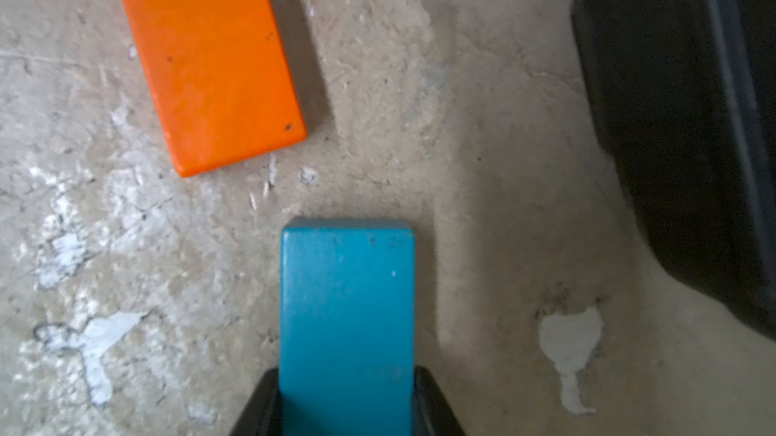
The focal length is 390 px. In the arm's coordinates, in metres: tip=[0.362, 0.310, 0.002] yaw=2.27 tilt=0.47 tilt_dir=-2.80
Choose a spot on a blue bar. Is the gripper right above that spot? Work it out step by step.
Blue bar: at (345, 303)
Where the gripper would land: (343, 391)
Offset right in the image ~ -0.002 m
Offset up in the image ~ 0.024 m
Image right, in the arm's axes = (cos(yaw), sin(yaw)) = (cos(2.27), sin(2.27)) = (-0.644, 0.765)
Image up, in the arm's axes = (-sin(yaw), cos(yaw)) = (-0.765, -0.644)
Move = offset right * image right + offset up * image up = -0.002 * (-0.644, 0.765) + 0.024 * (-0.765, -0.644) = (-0.017, -0.017) m
Target = tip + move = (0.362, 0.310) + (-0.017, -0.017) = (0.345, 0.293) m
Distance to move = sqrt((-0.017)**2 + (-0.017)**2) = 0.024 m
Lined up (within 0.02 m)? 0.024 >= 0.02, so no
